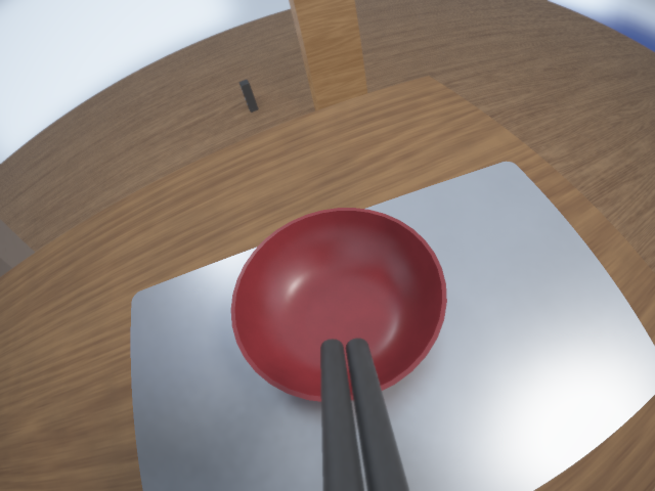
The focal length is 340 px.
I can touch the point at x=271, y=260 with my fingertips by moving 1.8 inches left, 0.3 inches up and 4.7 inches forward.
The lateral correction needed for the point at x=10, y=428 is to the left.
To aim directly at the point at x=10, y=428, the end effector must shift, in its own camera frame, down.
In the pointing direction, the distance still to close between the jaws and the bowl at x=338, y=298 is 4.4 inches.
